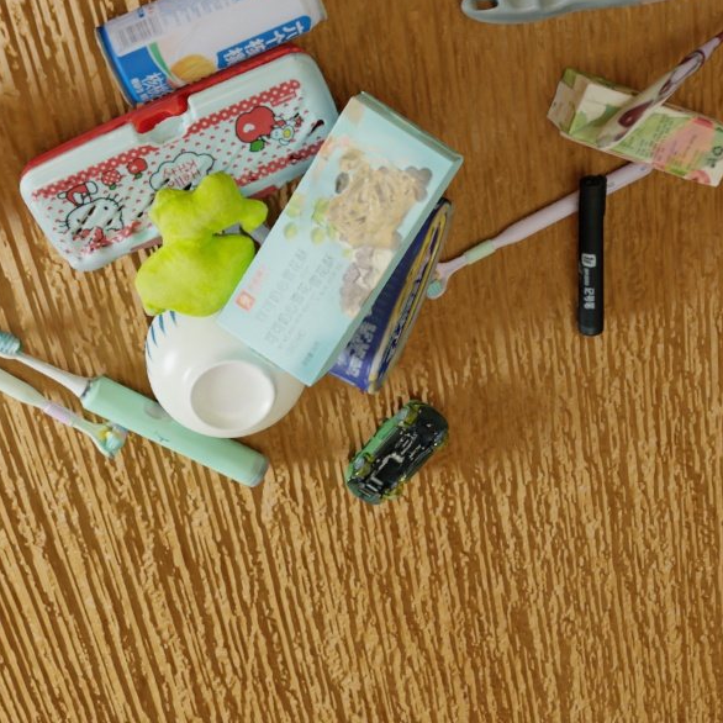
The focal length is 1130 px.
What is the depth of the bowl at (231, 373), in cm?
78.5
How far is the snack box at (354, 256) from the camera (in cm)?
70.9
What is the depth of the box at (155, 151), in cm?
71.8
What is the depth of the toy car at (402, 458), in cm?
86.0
